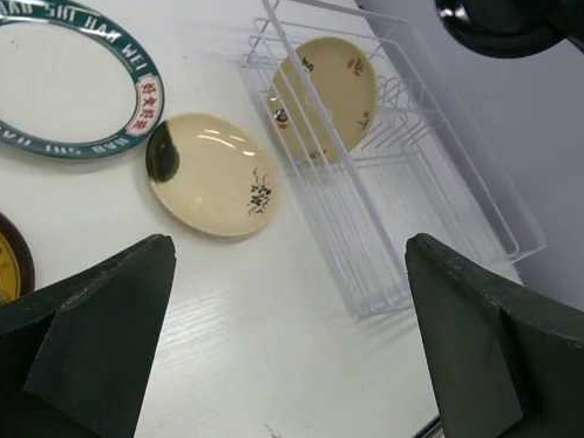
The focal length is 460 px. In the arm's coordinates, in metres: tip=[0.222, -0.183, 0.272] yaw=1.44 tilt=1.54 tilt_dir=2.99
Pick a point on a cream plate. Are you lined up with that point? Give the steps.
Cream plate: pixel (343, 74)
Spot straight below the gripper: (97, 399)
Gap right in the image ~ 0.159 m
Gap up in the image ~ 0.354 m
Image right, in the arm's axes = (cos(yaw), sin(yaw)) = (cos(1.44), sin(1.44)) = (0.130, 0.991)
Image up, in the arm's axes = (-sin(yaw), cos(yaw)) = (-0.991, 0.130)
Move = gap right * image right + gap up * image up = 0.159 * (0.130, 0.991) + 0.354 * (-0.991, 0.130) = (-0.330, 0.204) m
New position = tip + move = (0.222, -0.183) + (-0.330, 0.204) = (-0.108, 0.021) m
Length of the move = sqrt((-0.330)**2 + 0.204**2) = 0.388 m
Lined up (within 0.02 m)? 0.388 >= 0.02, so no
